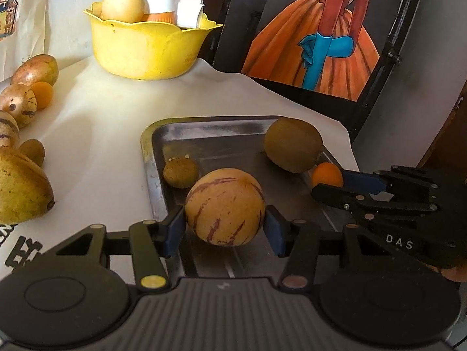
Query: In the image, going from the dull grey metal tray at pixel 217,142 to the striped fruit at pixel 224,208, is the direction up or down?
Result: down
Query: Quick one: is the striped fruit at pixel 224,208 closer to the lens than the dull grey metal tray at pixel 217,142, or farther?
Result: closer
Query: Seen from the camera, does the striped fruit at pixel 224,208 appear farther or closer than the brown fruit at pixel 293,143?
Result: closer
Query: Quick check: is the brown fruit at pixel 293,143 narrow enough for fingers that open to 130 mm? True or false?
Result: true
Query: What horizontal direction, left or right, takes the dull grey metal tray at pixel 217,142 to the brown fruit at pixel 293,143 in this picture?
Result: right
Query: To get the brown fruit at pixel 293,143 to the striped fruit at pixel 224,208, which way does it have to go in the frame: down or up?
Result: down
